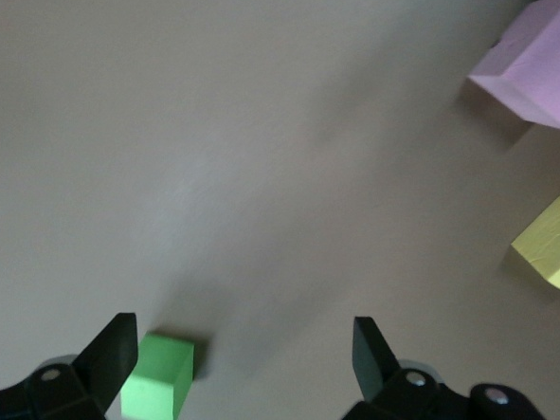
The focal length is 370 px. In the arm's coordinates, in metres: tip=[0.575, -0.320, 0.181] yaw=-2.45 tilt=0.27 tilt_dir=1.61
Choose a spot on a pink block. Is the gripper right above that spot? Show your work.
Pink block: pixel (524, 69)
Where the gripper would land: (291, 202)
Offset right in the image: about 0.151 m
Offset up in the image: about 0.113 m
Image right, in the arm's axes = (cos(yaw), sin(yaw)) = (cos(-2.45), sin(-2.45)) = (-0.770, -0.638)
Image up, in the arm's axes = (-sin(yaw), cos(yaw)) = (0.638, -0.770)
Move = offset right * image right + offset up * image up = 0.151 * (-0.770, -0.638) + 0.113 * (0.638, -0.770) = (-0.044, -0.183) m
Target = tip + move = (0.575, -0.320) + (-0.044, -0.183) = (0.531, -0.503) m
Distance to move = sqrt((-0.044)^2 + (-0.183)^2) = 0.188 m
Lined up (within 0.02 m)? 0.188 >= 0.02, so no
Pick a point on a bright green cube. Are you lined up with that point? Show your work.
Bright green cube: pixel (155, 389)
Where the gripper would land: (291, 202)
Offset right in the image: about -0.130 m
Offset up in the image: about -0.182 m
Image right, in the arm's axes = (cos(yaw), sin(yaw)) = (cos(-2.45), sin(-2.45)) = (-0.770, -0.638)
Image up, in the arm's axes = (-sin(yaw), cos(yaw)) = (0.638, -0.770)
Move = offset right * image right + offset up * image up = -0.130 * (-0.770, -0.638) + (-0.182) * (0.638, -0.770) = (-0.016, 0.223) m
Target = tip + move = (0.575, -0.320) + (-0.016, 0.223) = (0.559, -0.097) m
Distance to move = sqrt((-0.016)^2 + 0.223^2) = 0.224 m
Lined up (within 0.02 m)? 0.224 >= 0.02, so no
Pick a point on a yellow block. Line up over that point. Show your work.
Yellow block: pixel (543, 244)
Where the gripper would land: (291, 202)
Offset right in the image: about 0.204 m
Offset up in the image: about -0.018 m
Image right, in the arm's axes = (cos(yaw), sin(yaw)) = (cos(-2.45), sin(-2.45)) = (-0.770, -0.638)
Image up, in the arm's axes = (-sin(yaw), cos(yaw)) = (0.638, -0.770)
Move = offset right * image right + offset up * image up = 0.204 * (-0.770, -0.638) + (-0.018) * (0.638, -0.770) = (-0.169, -0.116) m
Target = tip + move = (0.575, -0.320) + (-0.169, -0.116) = (0.406, -0.436) m
Distance to move = sqrt((-0.169)^2 + (-0.116)^2) = 0.205 m
Lined up to begin with (within 0.02 m)? 0.205 >= 0.02, so no
